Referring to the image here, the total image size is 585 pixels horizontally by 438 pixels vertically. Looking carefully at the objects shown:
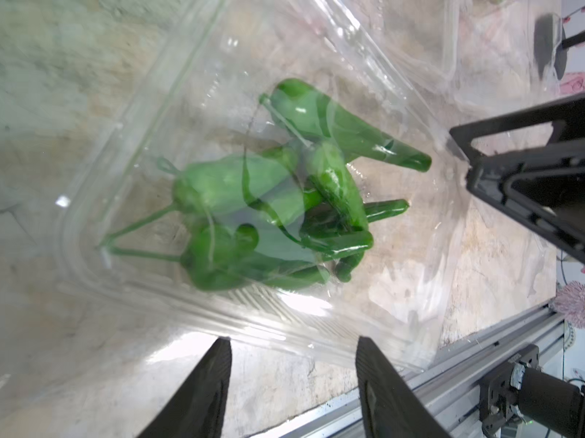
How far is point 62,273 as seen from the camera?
0.354 ft

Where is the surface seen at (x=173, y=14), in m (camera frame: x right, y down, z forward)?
(-0.062, -0.100, 0.126)

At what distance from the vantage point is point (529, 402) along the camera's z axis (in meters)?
0.332

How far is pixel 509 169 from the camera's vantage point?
99mm

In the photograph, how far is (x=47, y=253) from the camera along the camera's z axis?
4.13 inches

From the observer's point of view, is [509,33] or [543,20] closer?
[509,33]

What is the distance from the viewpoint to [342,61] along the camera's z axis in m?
0.186

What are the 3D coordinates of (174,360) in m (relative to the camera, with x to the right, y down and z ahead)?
(-0.063, 0.071, 0.133)

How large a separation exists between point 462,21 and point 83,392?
0.446 meters

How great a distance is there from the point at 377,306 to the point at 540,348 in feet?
1.583

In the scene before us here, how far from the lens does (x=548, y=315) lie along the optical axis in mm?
512

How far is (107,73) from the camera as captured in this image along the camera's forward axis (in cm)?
11.3

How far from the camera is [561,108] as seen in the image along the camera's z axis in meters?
0.136

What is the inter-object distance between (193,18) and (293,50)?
6.4 cm

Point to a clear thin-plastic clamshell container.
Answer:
[289,311]

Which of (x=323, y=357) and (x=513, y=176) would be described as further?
(x=323, y=357)

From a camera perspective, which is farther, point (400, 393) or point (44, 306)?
point (44, 306)

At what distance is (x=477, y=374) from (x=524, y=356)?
141mm
